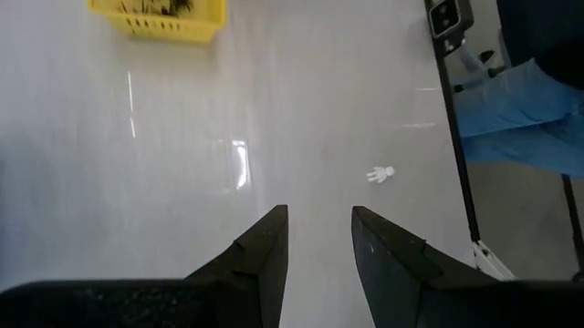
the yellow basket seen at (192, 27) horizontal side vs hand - Left.
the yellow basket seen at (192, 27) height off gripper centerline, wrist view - Up 8.5 centimeters.
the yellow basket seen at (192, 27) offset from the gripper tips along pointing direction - 20.8 centimeters.
